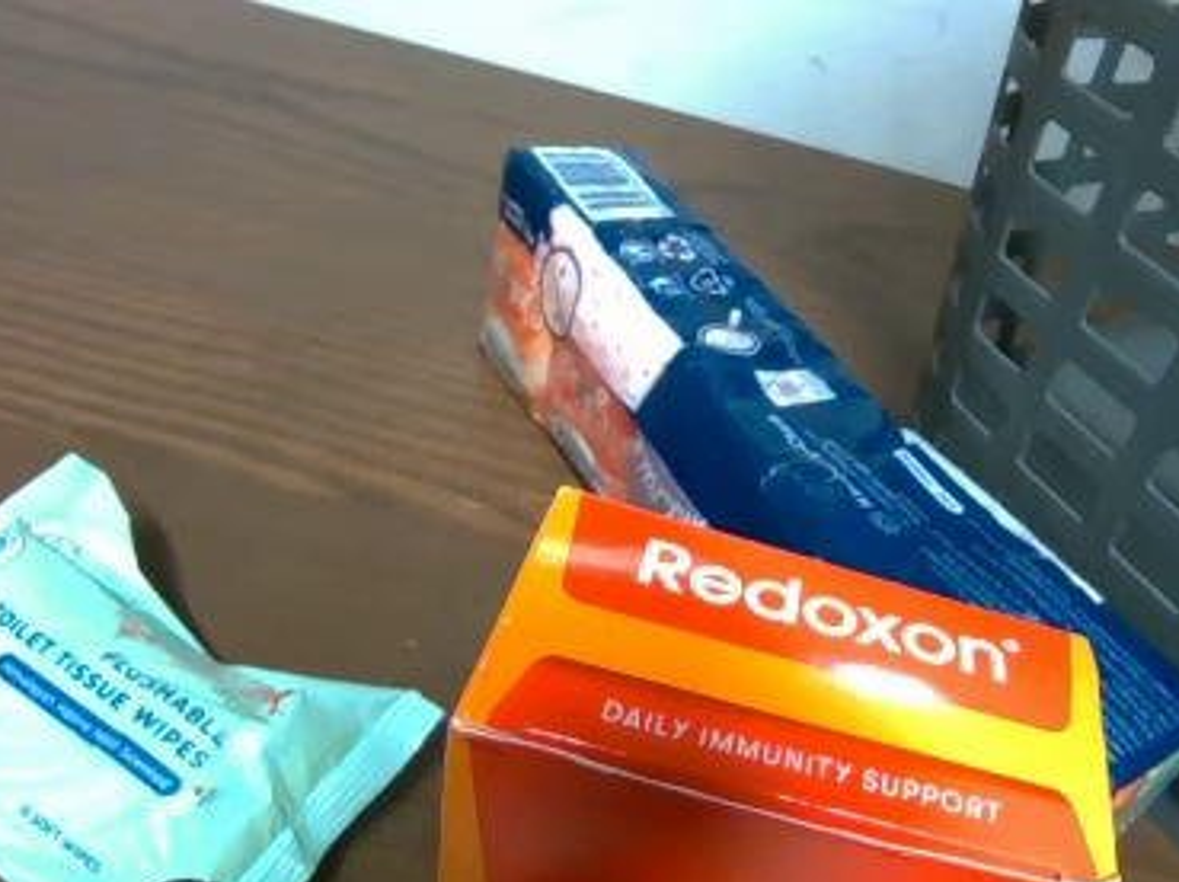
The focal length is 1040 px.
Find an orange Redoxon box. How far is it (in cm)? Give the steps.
Location: (774, 861)
Edge pixels: (446, 816), (1113, 857)
Size in pixels = √((1113 - 446)² + (857 - 816)²) = 668 px
True size ≈ 6.9 cm
Distance from the camera = focal length × true size / size in pixels = 1040 × 6.9 / 668 = 10.7 cm
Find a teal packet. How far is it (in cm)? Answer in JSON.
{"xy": [129, 765], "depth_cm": 19.8}
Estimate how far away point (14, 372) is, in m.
0.315
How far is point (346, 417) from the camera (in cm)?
33.5
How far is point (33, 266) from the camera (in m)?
0.352
